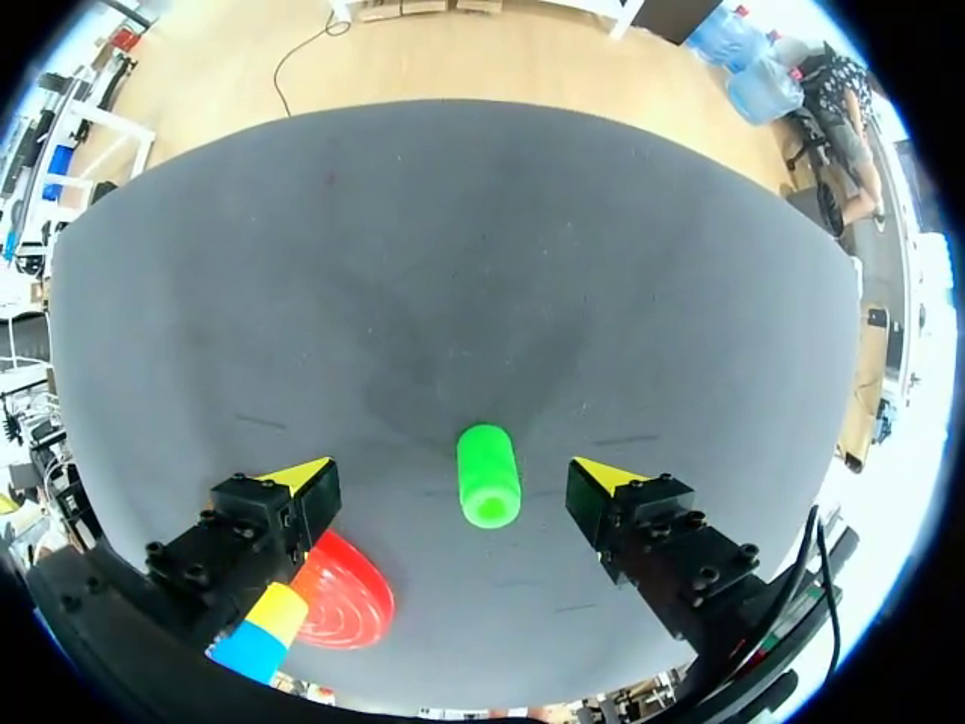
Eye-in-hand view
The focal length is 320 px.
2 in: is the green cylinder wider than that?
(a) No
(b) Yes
(a)
